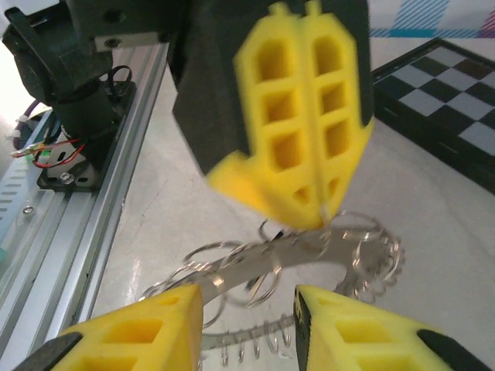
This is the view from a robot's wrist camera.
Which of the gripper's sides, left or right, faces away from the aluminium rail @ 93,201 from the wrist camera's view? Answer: Right
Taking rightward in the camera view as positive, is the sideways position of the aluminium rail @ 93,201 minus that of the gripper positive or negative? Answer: Negative
